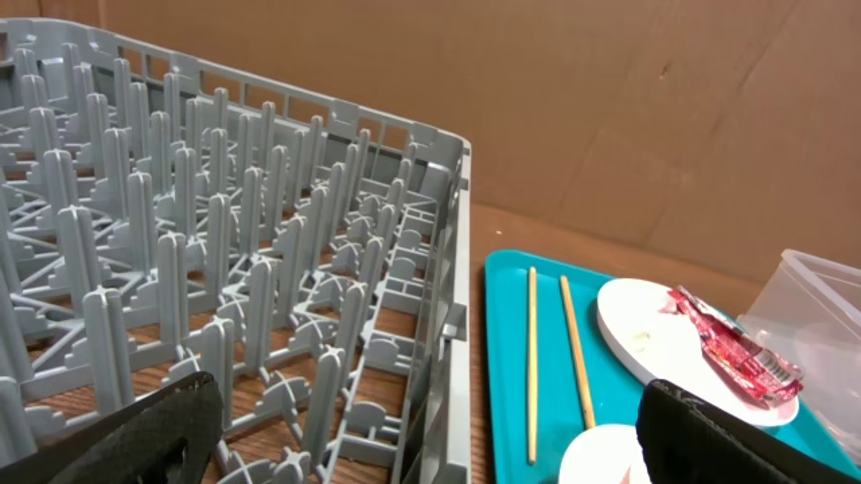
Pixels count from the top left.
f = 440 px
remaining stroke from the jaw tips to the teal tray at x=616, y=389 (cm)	19.9
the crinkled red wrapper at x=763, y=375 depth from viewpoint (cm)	40.0
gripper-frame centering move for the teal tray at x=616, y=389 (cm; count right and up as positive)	(+15.3, -19.4)
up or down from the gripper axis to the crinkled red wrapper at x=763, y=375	down
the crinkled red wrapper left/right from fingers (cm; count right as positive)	+30.7
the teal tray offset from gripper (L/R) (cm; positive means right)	+15.3
